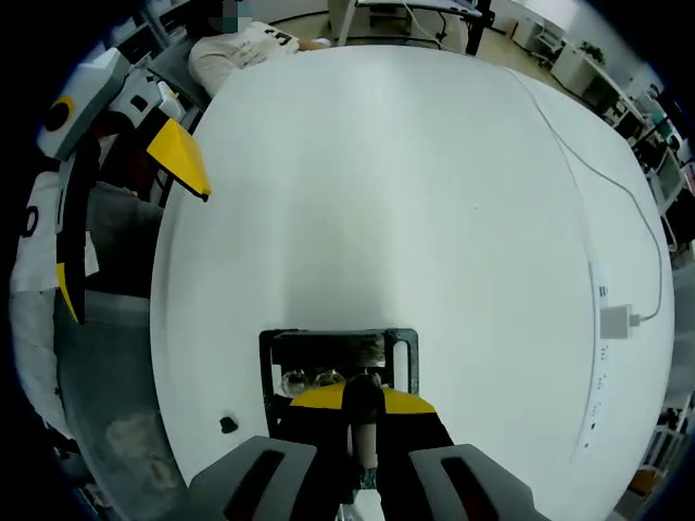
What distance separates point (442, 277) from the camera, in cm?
roughly 19 cm
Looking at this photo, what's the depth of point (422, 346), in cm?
roughly 18 cm
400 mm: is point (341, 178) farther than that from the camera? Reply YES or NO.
NO
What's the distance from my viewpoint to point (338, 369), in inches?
roughly 6 in
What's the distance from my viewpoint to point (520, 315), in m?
roughly 0.18 m
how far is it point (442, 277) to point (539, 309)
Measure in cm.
roughly 12 cm
